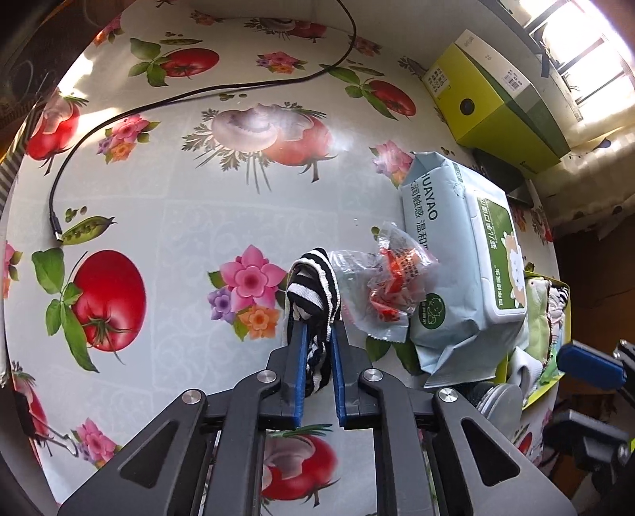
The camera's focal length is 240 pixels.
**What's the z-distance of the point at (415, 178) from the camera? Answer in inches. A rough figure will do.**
Approximately 7 in.

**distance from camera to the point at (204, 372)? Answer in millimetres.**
Approximately 127 mm.

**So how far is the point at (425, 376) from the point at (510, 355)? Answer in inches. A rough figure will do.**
Approximately 4 in.

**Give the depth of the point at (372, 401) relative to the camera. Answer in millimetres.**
Approximately 71 mm.

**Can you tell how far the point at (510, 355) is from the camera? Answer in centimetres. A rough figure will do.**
Approximately 16 cm.

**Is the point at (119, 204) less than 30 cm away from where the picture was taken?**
Yes.

